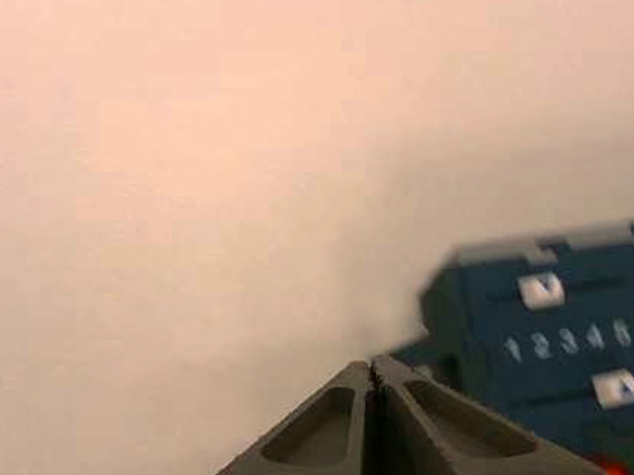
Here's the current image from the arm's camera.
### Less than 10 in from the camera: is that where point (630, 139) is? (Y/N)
N.

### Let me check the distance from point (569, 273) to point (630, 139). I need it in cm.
17.4 cm.

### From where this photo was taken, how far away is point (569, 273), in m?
0.351 m.

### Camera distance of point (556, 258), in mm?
353 mm.

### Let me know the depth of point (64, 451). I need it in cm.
40.1 cm.

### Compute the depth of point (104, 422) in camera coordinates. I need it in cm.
40.7 cm.

